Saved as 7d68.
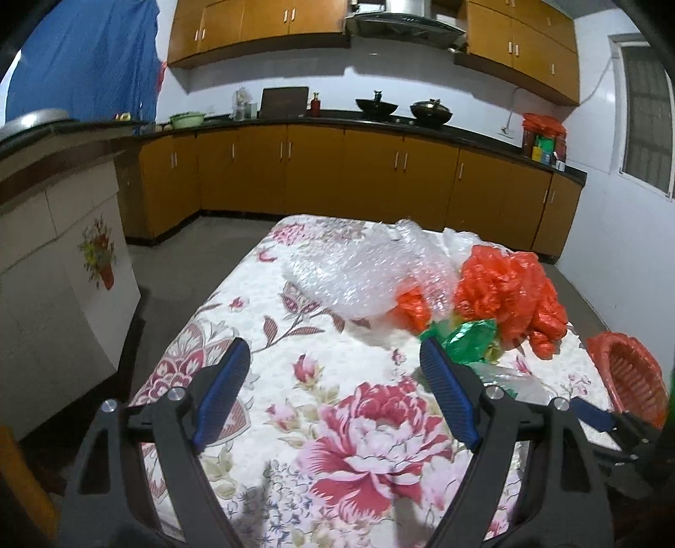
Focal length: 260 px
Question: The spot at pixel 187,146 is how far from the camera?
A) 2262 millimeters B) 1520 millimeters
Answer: B)

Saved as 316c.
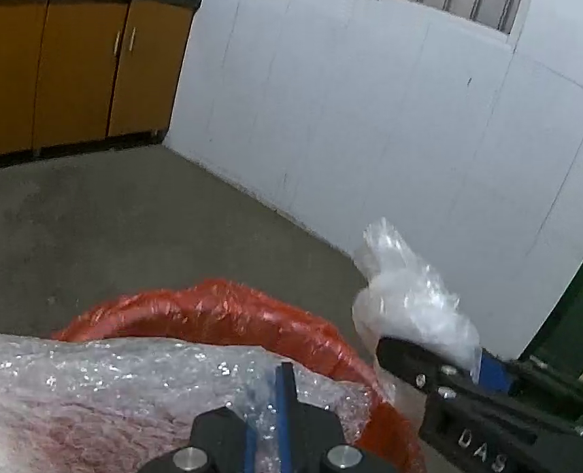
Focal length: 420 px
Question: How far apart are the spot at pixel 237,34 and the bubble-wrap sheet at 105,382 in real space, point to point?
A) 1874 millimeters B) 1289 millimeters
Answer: A)

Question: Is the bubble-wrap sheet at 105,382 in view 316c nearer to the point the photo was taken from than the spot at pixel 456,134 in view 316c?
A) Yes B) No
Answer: A)

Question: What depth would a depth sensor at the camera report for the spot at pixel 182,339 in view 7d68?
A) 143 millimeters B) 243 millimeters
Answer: B)

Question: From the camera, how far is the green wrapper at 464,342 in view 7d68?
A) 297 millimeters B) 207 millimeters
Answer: B)

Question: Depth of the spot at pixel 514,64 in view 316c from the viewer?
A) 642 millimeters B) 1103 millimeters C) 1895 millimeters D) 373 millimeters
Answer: B)

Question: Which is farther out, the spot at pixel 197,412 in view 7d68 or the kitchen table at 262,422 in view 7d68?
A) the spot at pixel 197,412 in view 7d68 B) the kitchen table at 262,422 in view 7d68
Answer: B)

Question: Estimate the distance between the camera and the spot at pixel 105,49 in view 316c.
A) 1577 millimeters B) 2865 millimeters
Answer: A)

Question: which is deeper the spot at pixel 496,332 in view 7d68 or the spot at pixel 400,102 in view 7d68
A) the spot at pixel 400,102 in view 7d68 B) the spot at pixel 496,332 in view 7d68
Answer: A)

